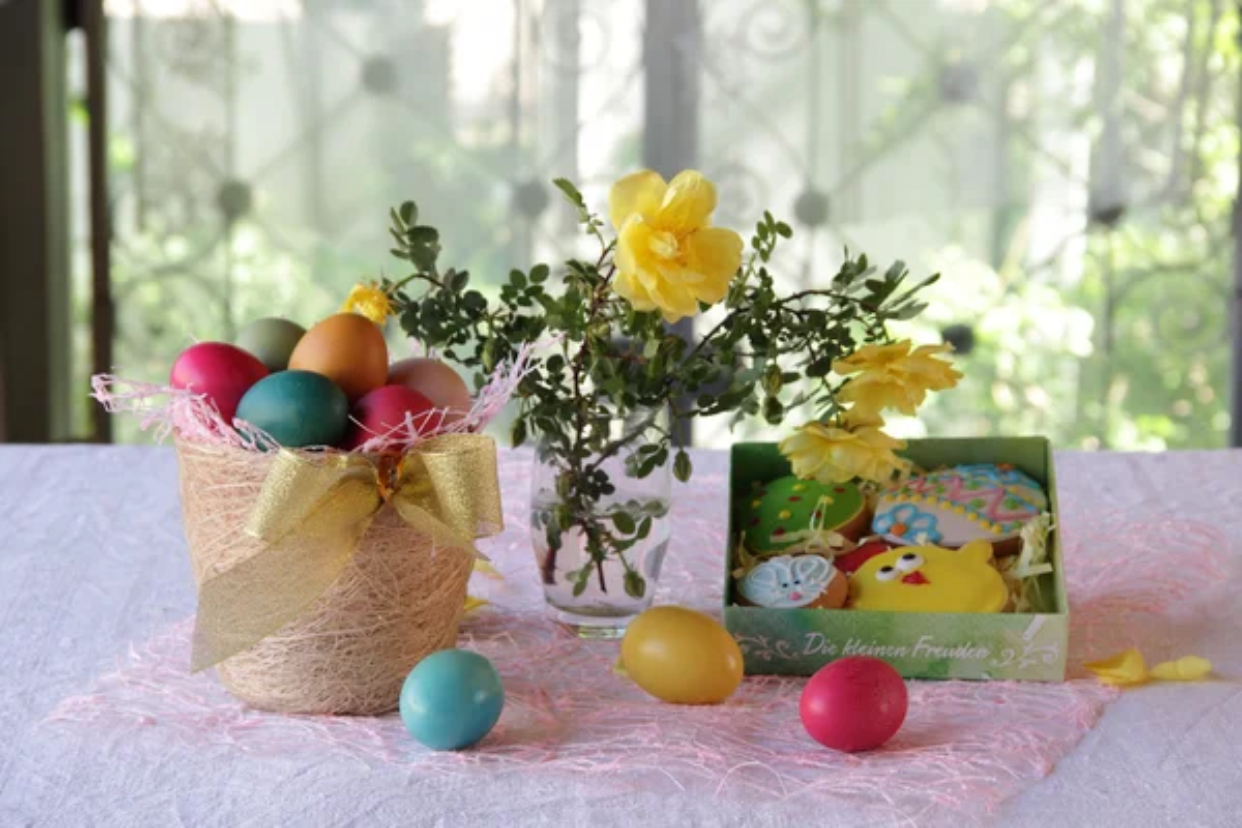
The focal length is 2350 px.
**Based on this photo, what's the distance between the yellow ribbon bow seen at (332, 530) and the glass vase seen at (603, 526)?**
Approx. 17.0 cm.

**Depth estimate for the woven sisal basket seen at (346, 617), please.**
Approx. 106.0 cm.

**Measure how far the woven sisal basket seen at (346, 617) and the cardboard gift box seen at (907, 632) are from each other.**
Approx. 26.1 cm.

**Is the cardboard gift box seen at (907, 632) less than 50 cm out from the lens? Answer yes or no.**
No.

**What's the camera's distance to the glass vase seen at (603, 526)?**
Approx. 115.6 cm.

